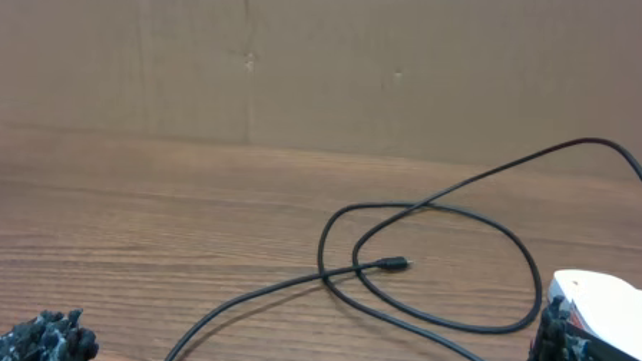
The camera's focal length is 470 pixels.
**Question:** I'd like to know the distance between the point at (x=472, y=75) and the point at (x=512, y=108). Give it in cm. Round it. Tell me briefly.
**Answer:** roughly 7 centimetres

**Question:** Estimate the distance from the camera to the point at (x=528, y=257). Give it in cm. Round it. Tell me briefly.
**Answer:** 44 centimetres.

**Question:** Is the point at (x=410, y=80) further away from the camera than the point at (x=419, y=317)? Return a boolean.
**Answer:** true

